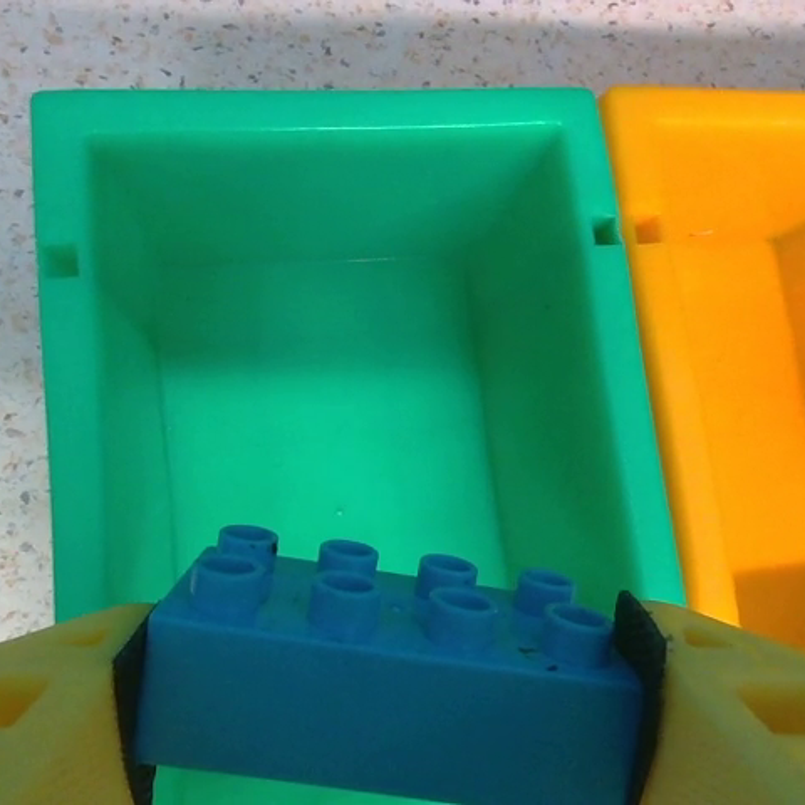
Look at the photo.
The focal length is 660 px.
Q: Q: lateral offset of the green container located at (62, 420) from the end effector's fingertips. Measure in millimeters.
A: 59 to the left
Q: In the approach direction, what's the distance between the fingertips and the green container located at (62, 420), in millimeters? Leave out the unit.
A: 35
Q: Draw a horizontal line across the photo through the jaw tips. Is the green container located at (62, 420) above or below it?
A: above
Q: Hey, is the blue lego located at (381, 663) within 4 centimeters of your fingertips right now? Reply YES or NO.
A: YES
